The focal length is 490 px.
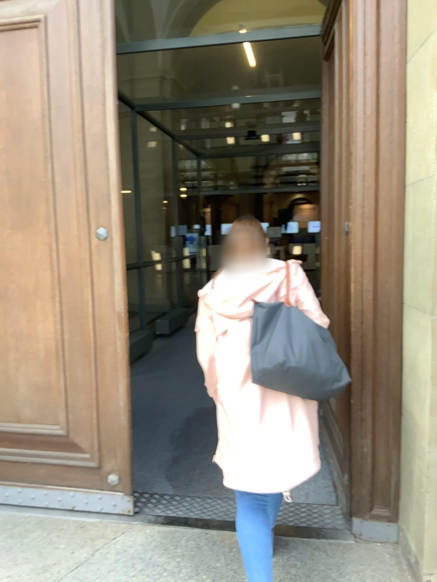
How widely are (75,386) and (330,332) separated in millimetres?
1333

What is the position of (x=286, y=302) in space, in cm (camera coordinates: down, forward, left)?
(5, 188, -26)

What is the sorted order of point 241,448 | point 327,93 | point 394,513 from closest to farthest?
point 241,448 < point 394,513 < point 327,93

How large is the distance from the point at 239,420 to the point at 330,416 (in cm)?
92

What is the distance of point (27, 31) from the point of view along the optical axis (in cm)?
238

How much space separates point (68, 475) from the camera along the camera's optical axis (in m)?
2.59

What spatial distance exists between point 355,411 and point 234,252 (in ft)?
3.09

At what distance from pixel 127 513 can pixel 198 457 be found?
33.2 inches

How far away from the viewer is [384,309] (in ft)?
7.19

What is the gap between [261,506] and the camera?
1775mm

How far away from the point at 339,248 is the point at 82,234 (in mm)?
1270

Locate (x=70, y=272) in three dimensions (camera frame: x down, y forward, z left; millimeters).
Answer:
(-83, 2475, 752)

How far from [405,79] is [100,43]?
1.39m

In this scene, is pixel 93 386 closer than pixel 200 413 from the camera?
Yes

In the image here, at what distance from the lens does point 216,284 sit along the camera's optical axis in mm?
1945

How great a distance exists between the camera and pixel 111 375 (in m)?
2.49

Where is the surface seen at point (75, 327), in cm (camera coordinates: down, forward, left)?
(19, 250, 74)

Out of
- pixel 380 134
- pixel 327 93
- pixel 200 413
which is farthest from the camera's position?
pixel 200 413

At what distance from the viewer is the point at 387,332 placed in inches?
86.7

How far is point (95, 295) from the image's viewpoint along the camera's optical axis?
2.46 metres

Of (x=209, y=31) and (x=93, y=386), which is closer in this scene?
(x=93, y=386)

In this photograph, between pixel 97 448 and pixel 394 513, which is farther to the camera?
pixel 97 448

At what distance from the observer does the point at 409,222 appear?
6.29ft
